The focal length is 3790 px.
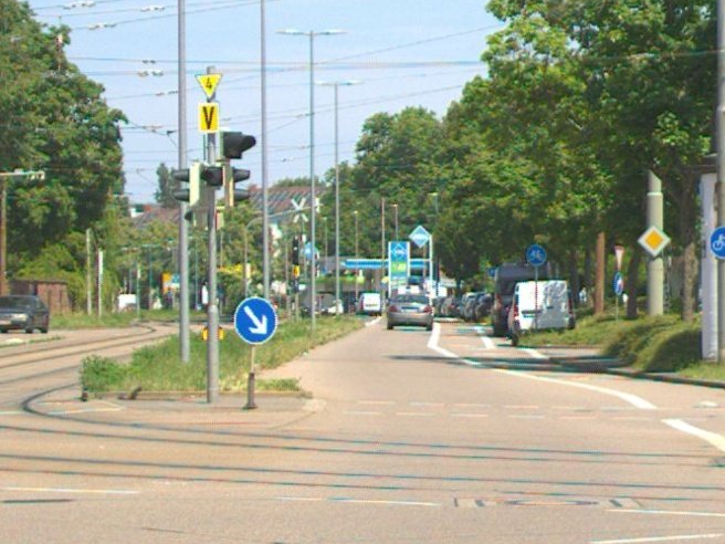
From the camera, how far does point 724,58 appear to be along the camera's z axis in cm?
7672

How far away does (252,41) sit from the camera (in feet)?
168

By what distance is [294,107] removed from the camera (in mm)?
50952

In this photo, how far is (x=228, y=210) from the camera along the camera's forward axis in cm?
5152
